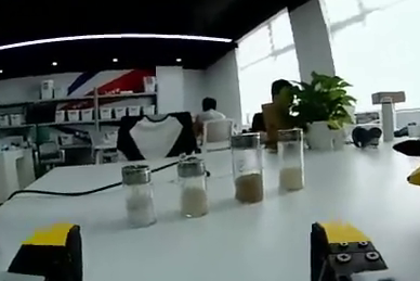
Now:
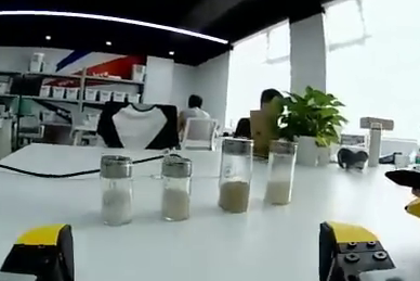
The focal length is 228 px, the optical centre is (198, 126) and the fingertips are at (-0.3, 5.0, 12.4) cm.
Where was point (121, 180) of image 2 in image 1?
[142, 187]
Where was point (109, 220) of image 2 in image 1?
[135, 223]
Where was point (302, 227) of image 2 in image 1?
[316, 210]
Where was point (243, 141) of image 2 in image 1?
[249, 135]
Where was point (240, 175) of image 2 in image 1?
[253, 167]
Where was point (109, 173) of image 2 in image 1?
[130, 180]
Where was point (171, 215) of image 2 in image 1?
[191, 212]
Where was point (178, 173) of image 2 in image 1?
[193, 173]
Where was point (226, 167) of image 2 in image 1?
[239, 162]
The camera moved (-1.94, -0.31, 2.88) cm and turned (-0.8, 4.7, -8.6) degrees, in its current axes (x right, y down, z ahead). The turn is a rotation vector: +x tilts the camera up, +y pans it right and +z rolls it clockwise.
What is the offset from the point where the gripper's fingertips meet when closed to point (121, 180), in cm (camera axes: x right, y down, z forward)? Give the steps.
In image 1: (142, 187)
Lens distortion: small
With the camera's turn undone = (142, 187) rotated by (0.8, -4.7, 8.6) degrees = (113, 174)
Parallax in x = 113 - 121 = -8 px, too small to triangulate
Estimated depth ~ 27.2 cm
Right of the camera ~ -9.7 cm
Down from the camera ~ 6.8 cm
From the fingertips = (right, down, depth) - fingertips = (-9.7, 6.8, 27.2) - (-0.3, 5.0, 12.4) = (-9.4, 1.8, 14.8) cm
Would the fingertips close on that exact spot? no
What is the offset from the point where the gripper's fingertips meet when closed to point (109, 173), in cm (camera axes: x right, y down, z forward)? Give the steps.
In image 1: (130, 180)
Lens distortion: small
With the camera's turn undone = (130, 180) rotated by (0.8, -4.7, 8.6) degrees = (102, 166)
Parallax in x = 102 - 109 = -7 px, too small to triangulate
Estimated depth ~ 26.8 cm
Right of the camera ~ -11.2 cm
Down from the camera ~ 5.8 cm
From the fingertips = (right, down, depth) - fingertips = (-11.2, 5.8, 26.8) - (-0.3, 5.0, 12.4) = (-10.9, 0.8, 14.4) cm
Would the fingertips close on that exact spot? no
